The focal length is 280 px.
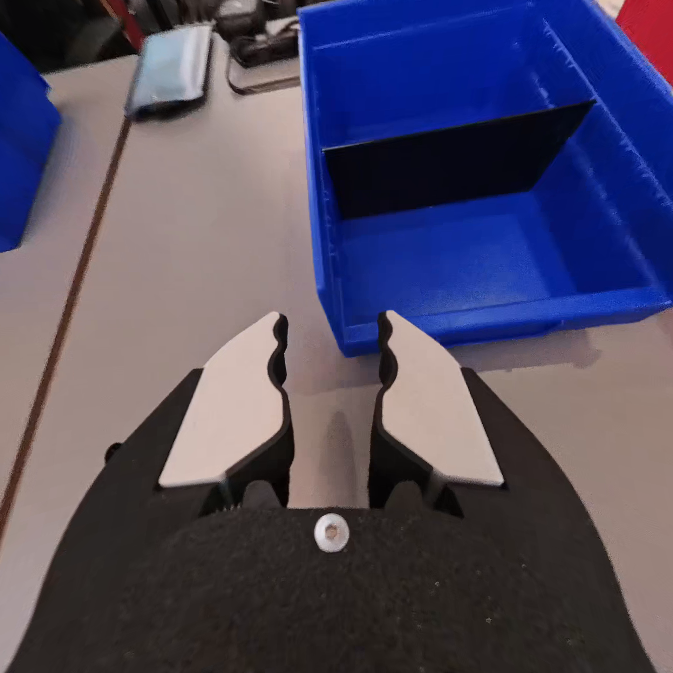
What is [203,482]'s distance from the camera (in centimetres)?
6.0

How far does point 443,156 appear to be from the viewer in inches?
8.89

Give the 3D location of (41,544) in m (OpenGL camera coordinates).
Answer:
(-0.222, -0.156, -0.212)

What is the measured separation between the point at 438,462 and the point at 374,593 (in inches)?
1.17

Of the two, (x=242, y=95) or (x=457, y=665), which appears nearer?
(x=457, y=665)

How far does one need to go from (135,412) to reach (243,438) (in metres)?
0.231

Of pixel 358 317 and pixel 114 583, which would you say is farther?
pixel 358 317

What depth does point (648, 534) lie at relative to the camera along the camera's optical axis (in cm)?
17.1

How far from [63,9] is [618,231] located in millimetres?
1155

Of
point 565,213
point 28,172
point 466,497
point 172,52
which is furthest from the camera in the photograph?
point 172,52

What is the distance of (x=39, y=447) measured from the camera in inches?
9.52

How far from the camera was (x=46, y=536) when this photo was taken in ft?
0.701

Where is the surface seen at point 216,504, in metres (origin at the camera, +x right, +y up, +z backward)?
(-0.026, -0.036, -0.061)

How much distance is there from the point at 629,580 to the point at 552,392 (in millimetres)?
111

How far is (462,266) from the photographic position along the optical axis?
250 millimetres

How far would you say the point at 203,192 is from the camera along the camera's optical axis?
32.7cm

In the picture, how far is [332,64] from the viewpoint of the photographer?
0.904ft

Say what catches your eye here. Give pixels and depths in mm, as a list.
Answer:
- black divider (437, 164): 232 mm
- grey bench (204, 255): 293 mm
- blurred bluish pouch (171, 69): 394 mm
- blue bin (619, 175): 189 mm
